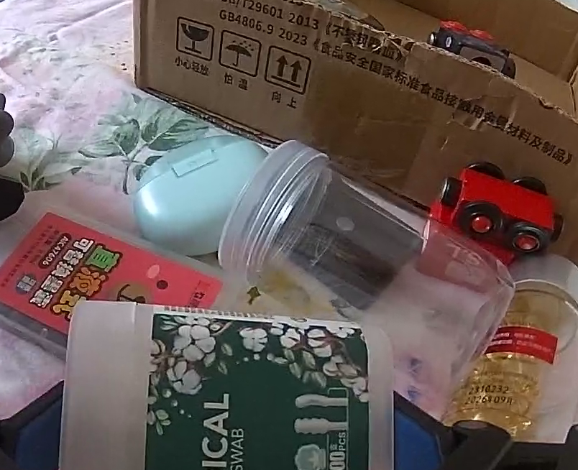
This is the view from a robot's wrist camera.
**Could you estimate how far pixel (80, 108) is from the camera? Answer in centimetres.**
The camera is 26.0 cm from pixel (80, 108).

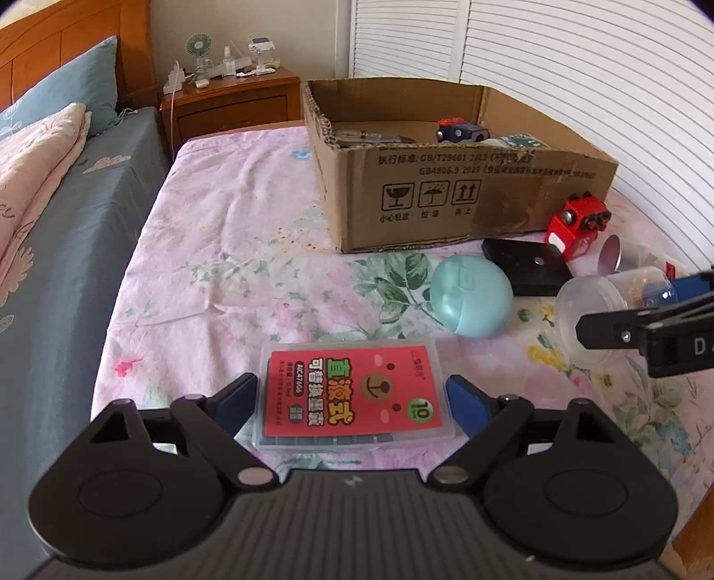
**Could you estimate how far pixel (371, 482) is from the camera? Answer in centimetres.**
The camera is 5.8 cm from pixel (371, 482).

